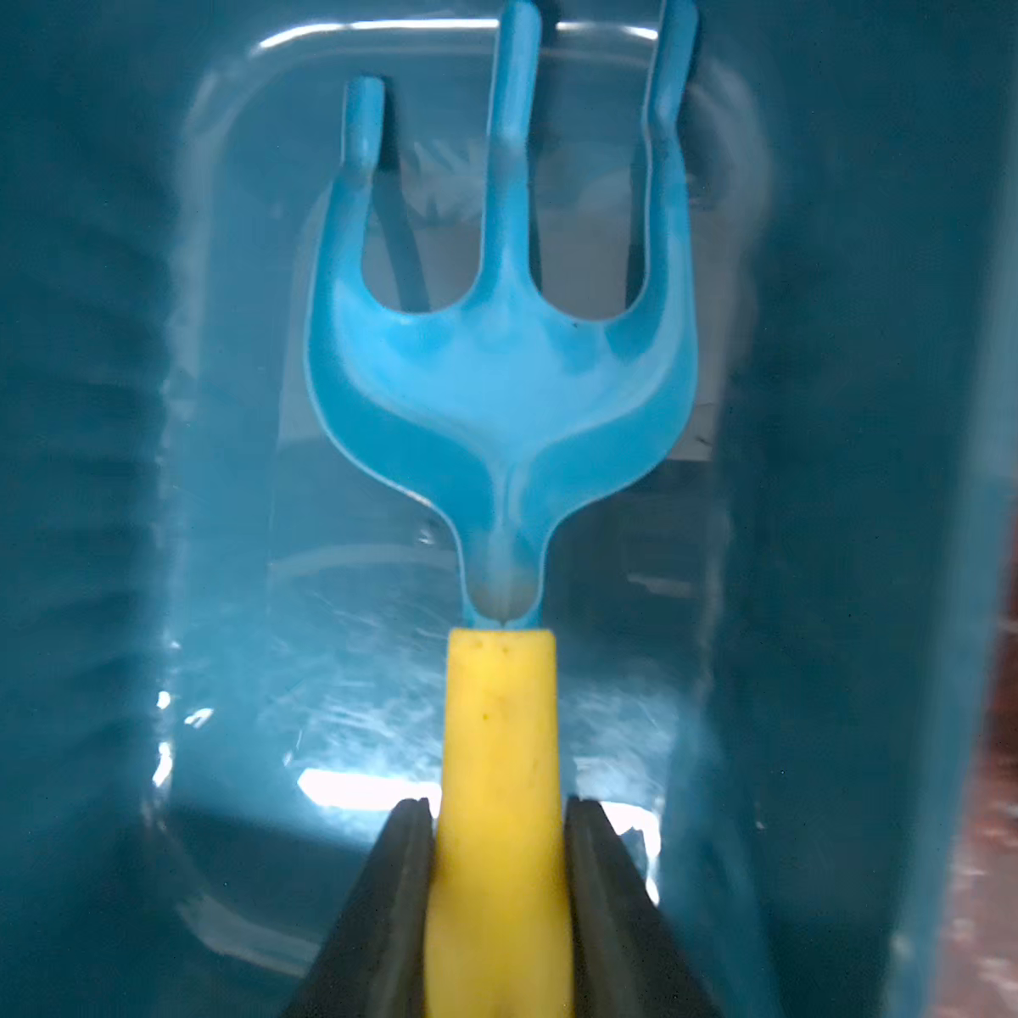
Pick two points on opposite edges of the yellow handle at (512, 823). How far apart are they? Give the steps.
Actual size ~ 1.7 cm
Endpoints: (439, 823), (562, 823)
Size in the image = 562 - 439 = 123 px
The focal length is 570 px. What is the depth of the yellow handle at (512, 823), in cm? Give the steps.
Distance = focal length * actual size / size in the image = 570 * 1.7 / 123 = 7.9 cm
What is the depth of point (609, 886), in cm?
7.3
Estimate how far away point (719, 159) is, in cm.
12.2
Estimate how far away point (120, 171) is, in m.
0.12
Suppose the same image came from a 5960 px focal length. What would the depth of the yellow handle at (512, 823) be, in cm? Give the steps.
Distance = focal length * actual size / size in the image = 5960 * 1.7 / 123 = 82.4 cm
